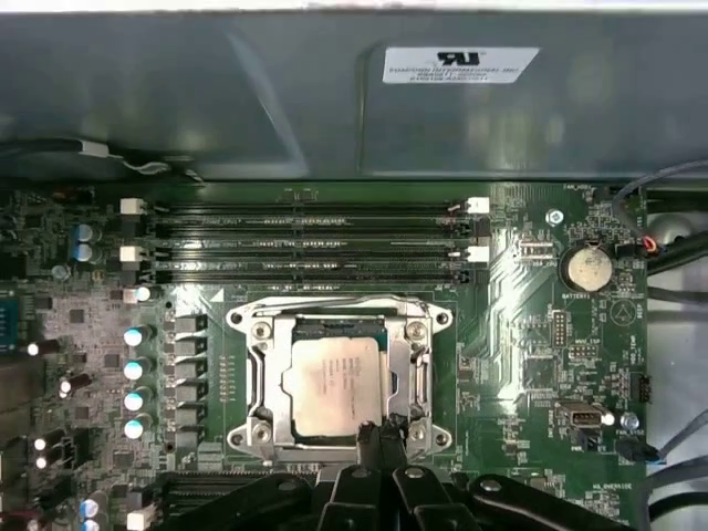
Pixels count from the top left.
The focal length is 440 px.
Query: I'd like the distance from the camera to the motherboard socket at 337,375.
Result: Estimated at 19cm.
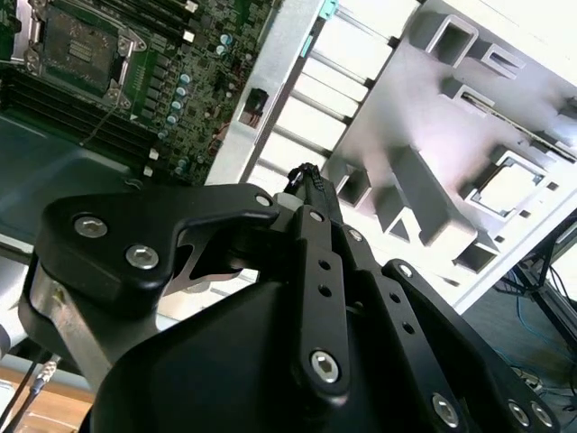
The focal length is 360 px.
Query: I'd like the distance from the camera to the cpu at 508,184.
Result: Estimated at 36cm.
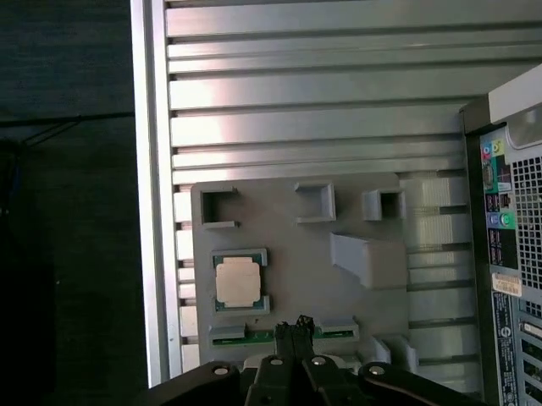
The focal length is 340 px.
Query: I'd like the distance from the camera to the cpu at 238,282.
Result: Estimated at 33cm.
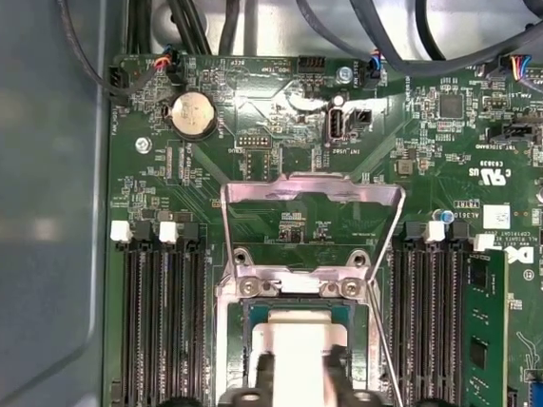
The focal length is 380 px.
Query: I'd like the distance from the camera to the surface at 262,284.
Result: Estimated at 17cm.
